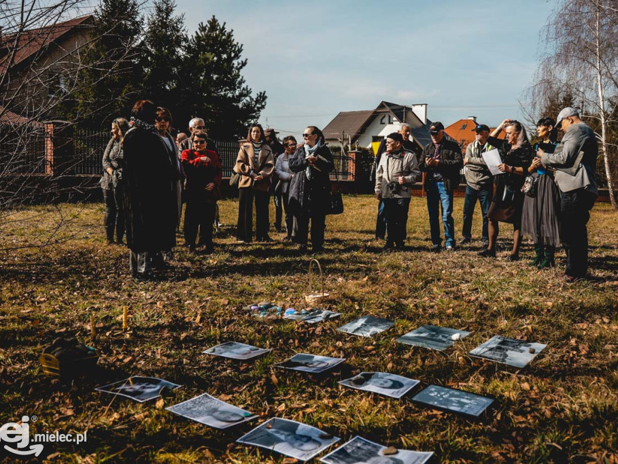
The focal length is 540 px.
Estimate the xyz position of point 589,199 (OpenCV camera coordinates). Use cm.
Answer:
(306, -36, 583)

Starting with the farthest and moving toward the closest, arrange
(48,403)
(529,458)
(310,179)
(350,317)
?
1. (310,179)
2. (350,317)
3. (48,403)
4. (529,458)

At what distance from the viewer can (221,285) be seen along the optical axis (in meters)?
6.17

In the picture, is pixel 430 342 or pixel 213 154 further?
pixel 213 154

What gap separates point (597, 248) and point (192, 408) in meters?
8.32

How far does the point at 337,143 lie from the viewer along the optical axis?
5951 centimetres

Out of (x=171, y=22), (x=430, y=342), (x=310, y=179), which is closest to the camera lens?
(x=430, y=342)

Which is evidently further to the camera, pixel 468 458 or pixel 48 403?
pixel 48 403

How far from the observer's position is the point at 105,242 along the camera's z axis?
29.1 ft

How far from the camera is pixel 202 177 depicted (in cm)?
804

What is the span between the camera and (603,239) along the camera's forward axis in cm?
1052

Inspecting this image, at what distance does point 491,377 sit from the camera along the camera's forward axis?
139 inches

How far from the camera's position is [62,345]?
353 centimetres

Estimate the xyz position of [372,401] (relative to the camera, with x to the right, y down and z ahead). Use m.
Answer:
(0.38, 0.99, 3.16)

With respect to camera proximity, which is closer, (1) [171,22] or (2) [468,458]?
(2) [468,458]

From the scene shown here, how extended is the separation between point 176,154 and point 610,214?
51.7 feet

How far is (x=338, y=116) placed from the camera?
6370 centimetres

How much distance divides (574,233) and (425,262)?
213 cm

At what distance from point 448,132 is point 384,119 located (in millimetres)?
8543

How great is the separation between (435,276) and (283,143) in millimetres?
4719

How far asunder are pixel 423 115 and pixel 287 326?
53.1m

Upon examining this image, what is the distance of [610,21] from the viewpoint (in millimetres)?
19286

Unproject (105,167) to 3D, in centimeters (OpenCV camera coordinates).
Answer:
(-299, -95, 799)
